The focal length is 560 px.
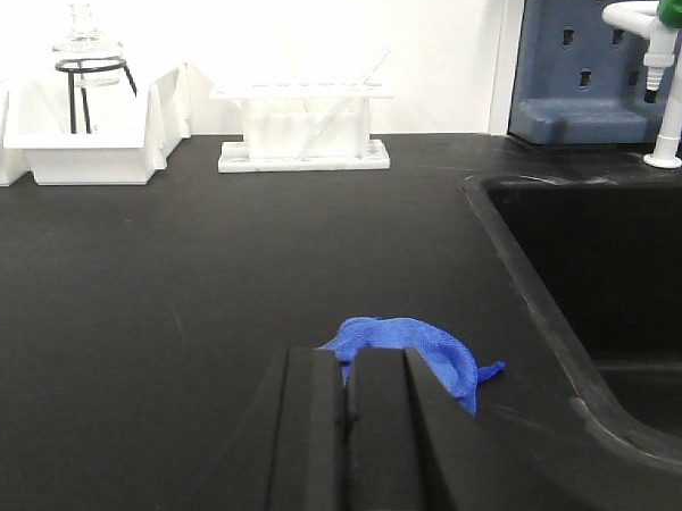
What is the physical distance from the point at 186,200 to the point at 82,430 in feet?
1.119

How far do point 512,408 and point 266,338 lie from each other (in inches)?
6.83

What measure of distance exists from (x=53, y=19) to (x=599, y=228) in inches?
30.39

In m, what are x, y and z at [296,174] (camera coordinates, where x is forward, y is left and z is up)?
(0.703, 0.056, 0.102)

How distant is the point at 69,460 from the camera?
0.317m

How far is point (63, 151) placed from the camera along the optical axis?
2.093 ft

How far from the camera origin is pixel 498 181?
684 millimetres

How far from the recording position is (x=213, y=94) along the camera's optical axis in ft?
2.150

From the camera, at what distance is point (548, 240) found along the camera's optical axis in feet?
2.327

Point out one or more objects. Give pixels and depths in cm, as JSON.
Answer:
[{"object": "tap", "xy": [663, 159], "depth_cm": 71.6}, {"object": "bench", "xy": [154, 325], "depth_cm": 42.6}, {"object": "cloth", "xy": [405, 331], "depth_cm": 31.9}, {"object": "sink", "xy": [527, 269], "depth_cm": 49.7}]

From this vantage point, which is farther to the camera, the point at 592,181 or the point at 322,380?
the point at 592,181

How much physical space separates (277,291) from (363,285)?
7.1cm

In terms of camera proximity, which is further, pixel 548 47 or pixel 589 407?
pixel 548 47

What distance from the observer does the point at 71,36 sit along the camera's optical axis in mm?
655

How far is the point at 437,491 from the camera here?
0.253ft

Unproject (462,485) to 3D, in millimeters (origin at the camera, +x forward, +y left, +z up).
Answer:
(74, -15, -29)

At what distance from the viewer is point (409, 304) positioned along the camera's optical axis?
44.9 centimetres

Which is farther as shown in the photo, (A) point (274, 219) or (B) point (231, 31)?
(B) point (231, 31)
